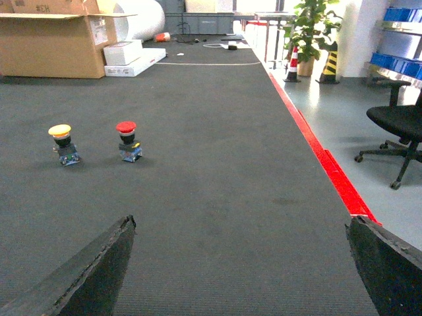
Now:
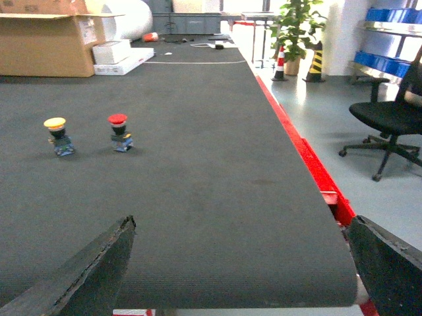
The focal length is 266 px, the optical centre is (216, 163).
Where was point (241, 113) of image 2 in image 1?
[257, 120]
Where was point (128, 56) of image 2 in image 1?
[139, 57]
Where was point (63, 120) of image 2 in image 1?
[69, 128]
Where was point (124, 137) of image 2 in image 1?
[133, 146]
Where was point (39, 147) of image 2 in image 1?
[44, 155]
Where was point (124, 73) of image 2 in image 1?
[135, 74]
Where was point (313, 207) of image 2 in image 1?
[343, 234]
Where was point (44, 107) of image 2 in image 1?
[52, 110]
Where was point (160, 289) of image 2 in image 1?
out of view
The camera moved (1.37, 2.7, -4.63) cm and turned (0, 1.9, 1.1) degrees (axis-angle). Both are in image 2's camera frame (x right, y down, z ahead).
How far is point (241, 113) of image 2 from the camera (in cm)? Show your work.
Same point in image 1: (257, 120)
Lens distortion: small
Without the rotation = (257, 120) rotated by (0, -1.9, -1.1) degrees = (247, 120)
Disparity in y = 120 − 113 = 7 px, too small to triangulate
Depth by eye ≈ 83.2 cm
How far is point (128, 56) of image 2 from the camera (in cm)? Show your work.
Same point in image 1: (139, 57)
Lens distortion: small
Without the rotation = (139, 57) rotated by (0, -1.9, -1.1) degrees = (127, 57)
Disparity in x = 127 − 128 = -1 px, too small to triangulate
Depth by eye ≈ 138.5 cm
